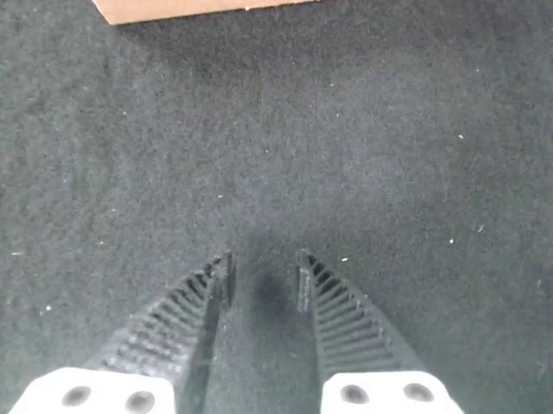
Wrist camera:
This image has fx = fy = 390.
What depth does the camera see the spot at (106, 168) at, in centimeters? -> 14.1 centimeters
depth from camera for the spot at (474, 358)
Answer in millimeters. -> 136 millimeters
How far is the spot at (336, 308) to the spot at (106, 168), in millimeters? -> 94 millimeters
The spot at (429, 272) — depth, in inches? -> 5.5 inches
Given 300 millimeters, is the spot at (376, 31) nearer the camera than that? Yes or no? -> yes
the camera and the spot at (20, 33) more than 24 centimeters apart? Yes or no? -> no
